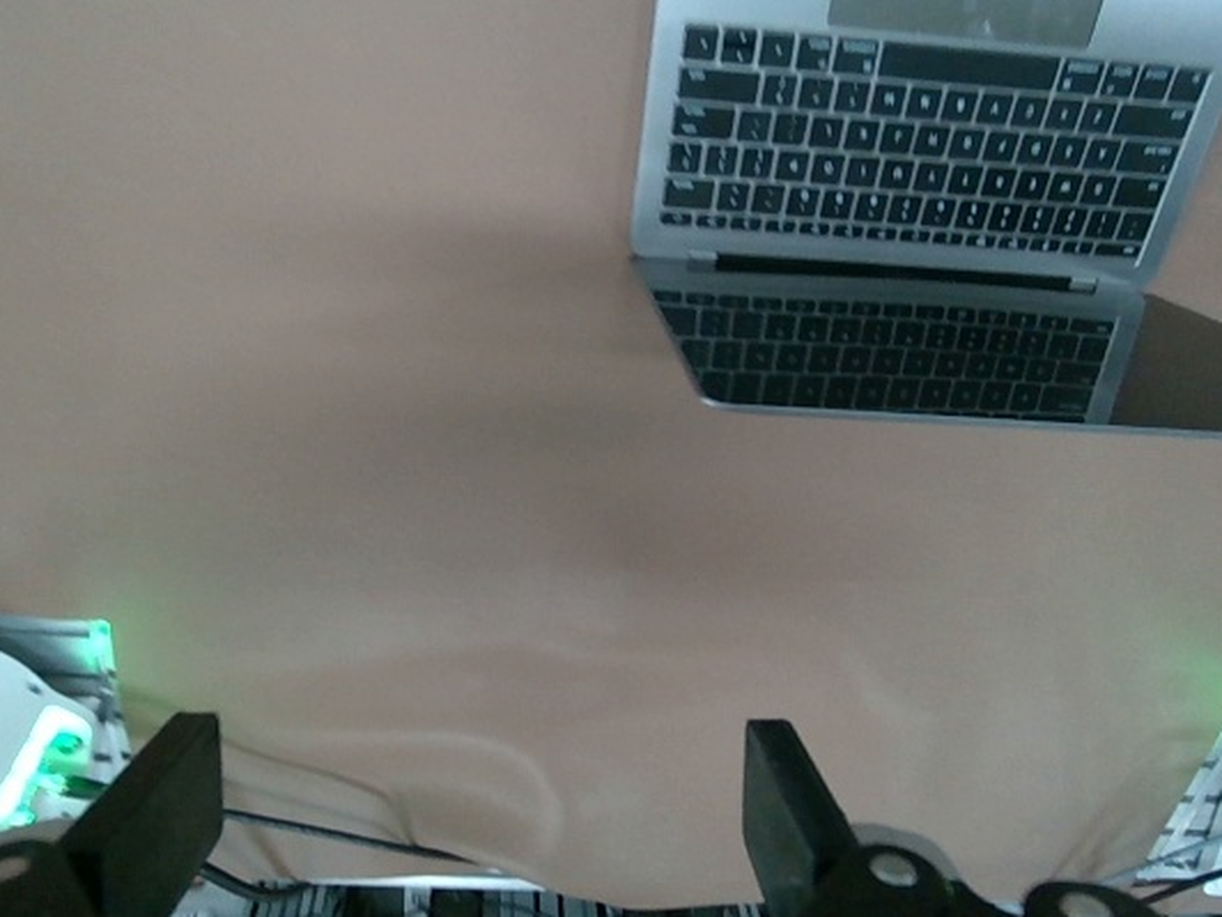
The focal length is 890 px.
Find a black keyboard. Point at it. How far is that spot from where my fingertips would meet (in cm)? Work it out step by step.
Where the fingertips would meet: at (486, 735), depth ≈ 16.4 cm
Black keyboard: at (823, 136), depth ≈ 45.7 cm
Ahead = object depth - fingertip depth = 45.7 - 16.4 = 29.3 cm
Right of the fingertips ≈ 15.5 cm
Down from the fingertips ≈ -19.7 cm
Straight-line distance = sqrt(ahead^2 + right^2 + down^2) = sqrt(29.3^2 + 15.5^2 + (-19.7)^2) = 38.6 cm
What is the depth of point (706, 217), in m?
0.474
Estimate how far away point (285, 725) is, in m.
0.624
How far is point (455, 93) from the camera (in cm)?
44.6
